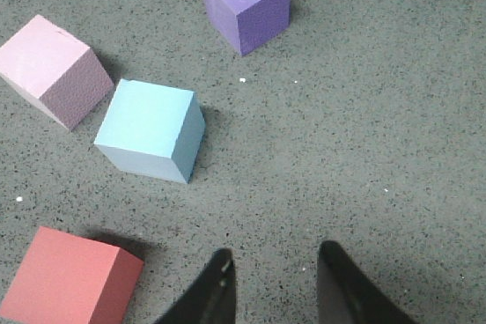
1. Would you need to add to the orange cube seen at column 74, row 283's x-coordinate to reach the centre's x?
yes
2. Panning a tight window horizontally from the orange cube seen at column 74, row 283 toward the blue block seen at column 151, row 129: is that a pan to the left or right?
right
